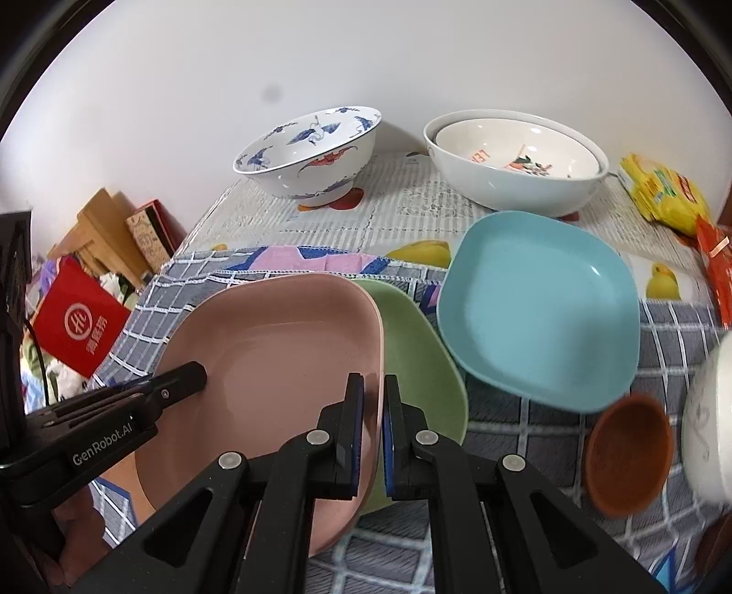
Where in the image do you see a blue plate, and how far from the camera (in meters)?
[540, 301], 0.178 meters

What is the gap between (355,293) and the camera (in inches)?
5.47

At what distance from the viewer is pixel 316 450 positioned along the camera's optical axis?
70mm

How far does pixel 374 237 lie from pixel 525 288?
14.2cm

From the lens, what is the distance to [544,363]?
0.156 meters

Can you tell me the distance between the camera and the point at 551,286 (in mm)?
181

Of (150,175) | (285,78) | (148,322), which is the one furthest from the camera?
(150,175)

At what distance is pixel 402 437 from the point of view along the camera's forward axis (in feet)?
0.252

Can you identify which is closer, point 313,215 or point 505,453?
point 505,453

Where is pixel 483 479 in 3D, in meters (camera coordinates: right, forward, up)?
(0.030, 0.062, -0.046)

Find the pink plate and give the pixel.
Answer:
(274, 360)

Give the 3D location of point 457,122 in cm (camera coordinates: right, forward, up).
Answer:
(10.3, 27.4, 22.9)

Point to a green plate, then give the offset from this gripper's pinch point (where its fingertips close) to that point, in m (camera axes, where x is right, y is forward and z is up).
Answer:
(416,365), offset (0.024, 0.029, 0.005)

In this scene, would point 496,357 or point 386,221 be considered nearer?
point 496,357

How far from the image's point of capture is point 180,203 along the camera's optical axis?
0.520 m

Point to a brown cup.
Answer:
[627,452]

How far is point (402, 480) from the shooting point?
6.4 cm

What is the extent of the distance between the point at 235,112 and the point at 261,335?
1.364ft

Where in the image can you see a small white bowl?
(708, 411)

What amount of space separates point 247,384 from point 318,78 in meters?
0.393

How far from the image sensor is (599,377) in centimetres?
14.0

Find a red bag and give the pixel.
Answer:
(79, 324)

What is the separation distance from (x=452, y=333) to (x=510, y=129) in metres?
0.295
